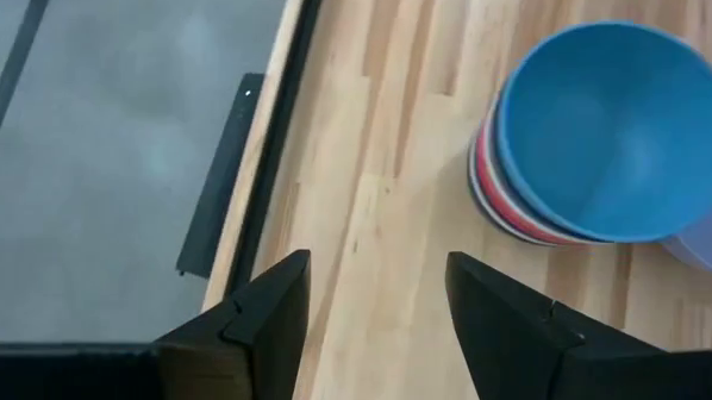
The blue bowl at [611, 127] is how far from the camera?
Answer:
~313 millimetres.
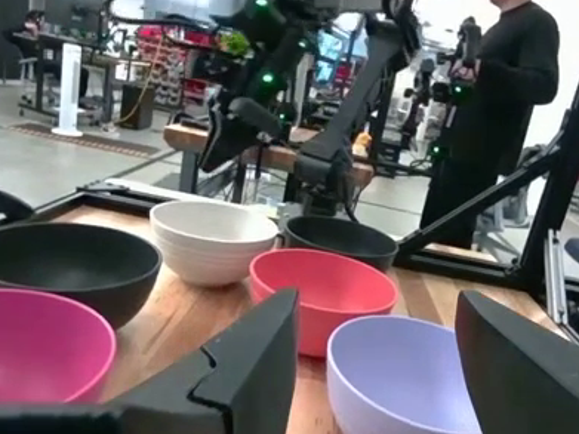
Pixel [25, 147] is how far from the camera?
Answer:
~4365 millimetres.
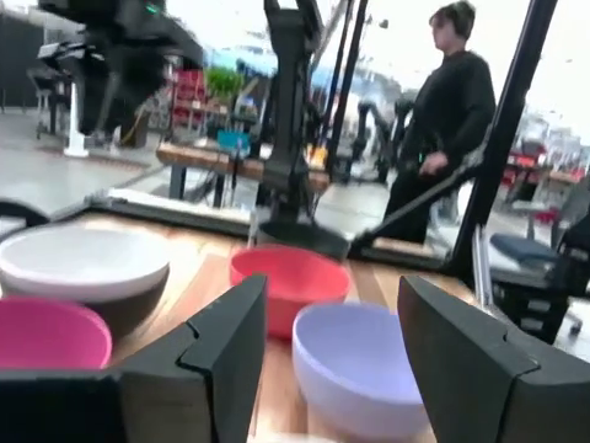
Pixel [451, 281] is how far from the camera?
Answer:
~773 millimetres.
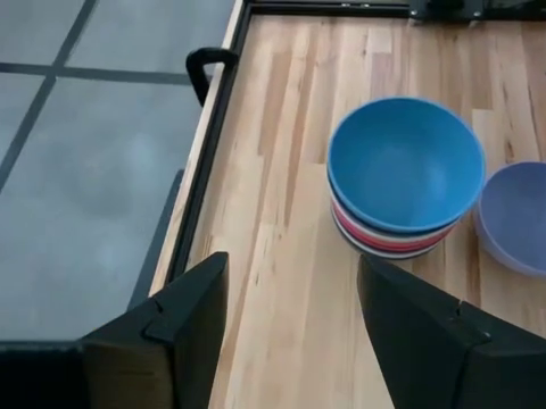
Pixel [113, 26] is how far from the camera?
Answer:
~2155 millimetres.
